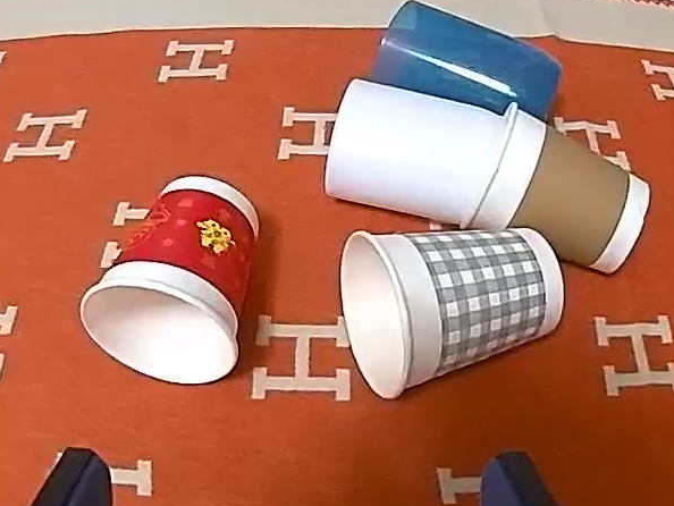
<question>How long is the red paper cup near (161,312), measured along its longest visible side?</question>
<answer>Best guess, 10cm.</answer>
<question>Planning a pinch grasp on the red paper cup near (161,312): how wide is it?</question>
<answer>Somewhere near 6cm.</answer>
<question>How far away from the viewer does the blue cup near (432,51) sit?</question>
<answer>Close to 39cm.</answer>
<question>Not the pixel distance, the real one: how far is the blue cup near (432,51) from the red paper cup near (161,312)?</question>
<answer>Roughly 22cm.</answer>
